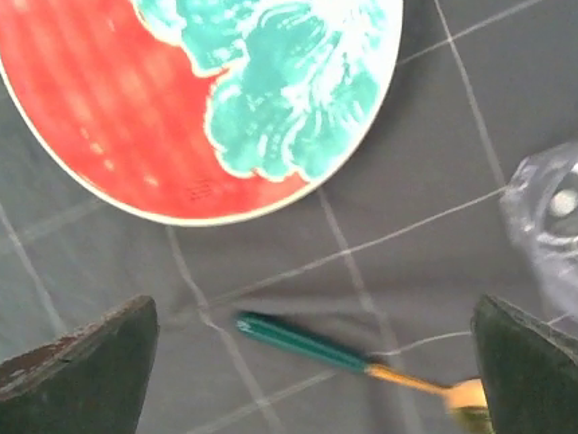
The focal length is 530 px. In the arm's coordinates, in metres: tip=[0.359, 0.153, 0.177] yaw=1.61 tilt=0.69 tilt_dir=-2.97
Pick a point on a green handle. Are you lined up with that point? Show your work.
Green handle: at (266, 329)
Going straight down, the gripper lands at: (346, 216)
Offset right in the image ~ -0.049 m
Offset up in the image ~ -0.070 m
Image right, in the arm's axes = (cos(yaw), sin(yaw)) = (cos(1.61), sin(1.61)) = (-0.039, 0.999)
Image up, in the arm's axes = (-sin(yaw), cos(yaw)) = (-0.999, -0.039)
Move = offset right * image right + offset up * image up = -0.049 * (-0.039, 0.999) + (-0.070) * (-0.999, -0.039) = (0.072, -0.046) m
Target = tip + move = (0.359, 0.153) + (0.072, -0.046) = (0.431, 0.107) m
Length of the move = sqrt(0.072**2 + (-0.046)**2) = 0.085 m
Lined up (within 0.02 m)? 0.085 >= 0.02, so no
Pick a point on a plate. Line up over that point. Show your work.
Plate: at (200, 67)
Going straight down, the gripper lands at: (346, 216)
Offset right in the image ~ -0.081 m
Offset up in the image ~ 0.083 m
Image right, in the arm's axes = (cos(yaw), sin(yaw)) = (cos(1.61), sin(1.61)) = (-0.039, 0.999)
Image up, in the arm's axes = (-sin(yaw), cos(yaw)) = (-0.999, -0.039)
Move = offset right * image right + offset up * image up = -0.081 * (-0.039, 0.999) + 0.083 * (-0.999, -0.039) = (-0.080, -0.084) m
Target = tip + move = (0.359, 0.153) + (-0.080, -0.084) = (0.279, 0.069) m
Length of the move = sqrt((-0.080)**2 + (-0.084)**2) = 0.116 m
Lined up before moving (within 0.02 m)? 0.116 >= 0.02, so no
